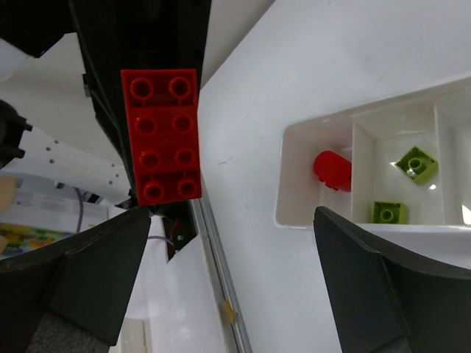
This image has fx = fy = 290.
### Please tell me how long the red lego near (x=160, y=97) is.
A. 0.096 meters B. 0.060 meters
B

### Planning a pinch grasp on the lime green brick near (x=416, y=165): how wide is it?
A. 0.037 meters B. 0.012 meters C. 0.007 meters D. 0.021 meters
A

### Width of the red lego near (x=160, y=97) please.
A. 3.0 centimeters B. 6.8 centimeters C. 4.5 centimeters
A

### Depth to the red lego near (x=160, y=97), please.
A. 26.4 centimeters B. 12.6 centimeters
B

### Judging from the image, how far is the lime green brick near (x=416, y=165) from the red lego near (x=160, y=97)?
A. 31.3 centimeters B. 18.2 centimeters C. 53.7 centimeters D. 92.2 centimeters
A

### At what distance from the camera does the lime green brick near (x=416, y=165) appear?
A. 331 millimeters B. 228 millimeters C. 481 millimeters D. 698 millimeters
A

